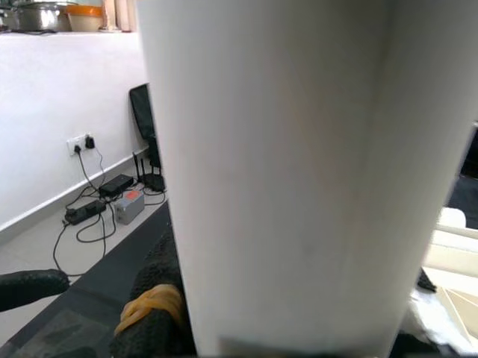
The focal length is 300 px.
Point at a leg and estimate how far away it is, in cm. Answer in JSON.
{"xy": [284, 171], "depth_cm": 4.8}
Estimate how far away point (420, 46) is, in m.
0.04
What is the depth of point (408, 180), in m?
0.05
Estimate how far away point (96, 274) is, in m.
0.37
